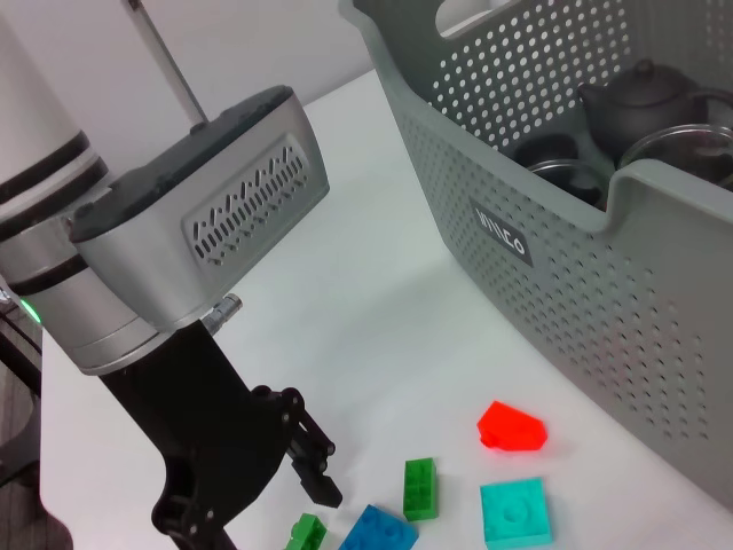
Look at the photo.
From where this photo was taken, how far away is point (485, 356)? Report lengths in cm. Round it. 43 cm.
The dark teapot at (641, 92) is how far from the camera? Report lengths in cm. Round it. 50 cm.
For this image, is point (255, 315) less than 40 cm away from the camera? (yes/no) No.
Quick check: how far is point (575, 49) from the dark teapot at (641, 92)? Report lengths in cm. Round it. 7 cm.
